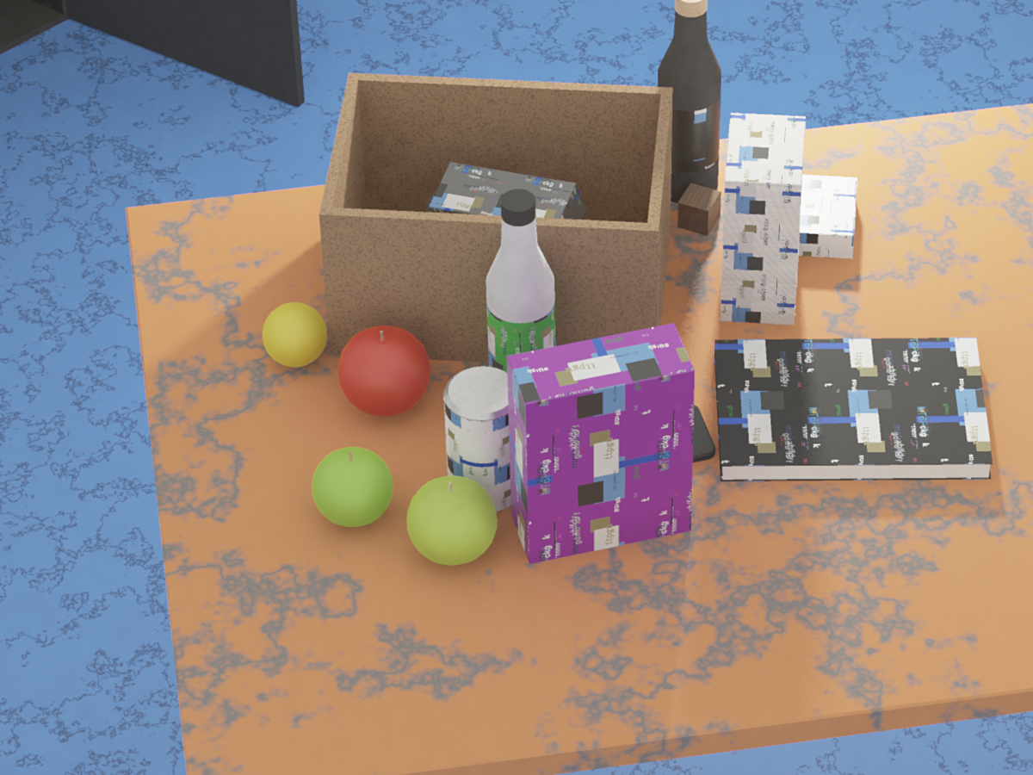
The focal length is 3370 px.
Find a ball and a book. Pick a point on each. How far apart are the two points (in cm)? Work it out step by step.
Ball: at (294, 334), depth ≈ 303.7 cm
Book: at (850, 410), depth ≈ 299.5 cm
Gap in the image plane ≈ 50.2 cm
Depth gap = 303.7 - 299.5 = 4.2 cm
Distance = √(gap in the image plane² + depth gap²) = √(50.2² + 4.2²) = 50.4 cm
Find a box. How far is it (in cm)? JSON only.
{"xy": [827, 216], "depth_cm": 316.9}
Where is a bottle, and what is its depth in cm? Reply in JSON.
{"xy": [692, 99], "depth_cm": 314.1}
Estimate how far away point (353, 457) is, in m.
2.901
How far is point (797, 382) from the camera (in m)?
3.022
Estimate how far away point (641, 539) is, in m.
2.910
